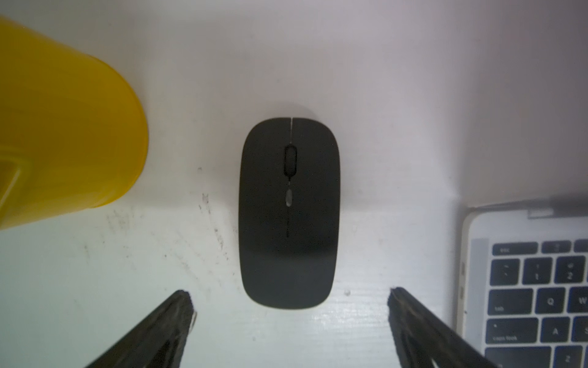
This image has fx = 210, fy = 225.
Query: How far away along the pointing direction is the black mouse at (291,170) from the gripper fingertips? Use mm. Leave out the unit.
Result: 42
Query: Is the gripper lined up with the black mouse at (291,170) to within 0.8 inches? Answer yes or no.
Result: no
